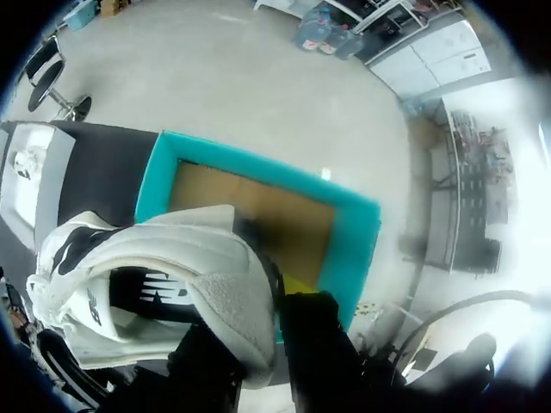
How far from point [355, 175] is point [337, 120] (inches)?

20.7

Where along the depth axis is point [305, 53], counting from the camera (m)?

1.360

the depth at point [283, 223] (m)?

0.410

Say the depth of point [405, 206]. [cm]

181.4

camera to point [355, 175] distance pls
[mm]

1502

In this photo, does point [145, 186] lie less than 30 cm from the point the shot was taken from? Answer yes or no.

Yes

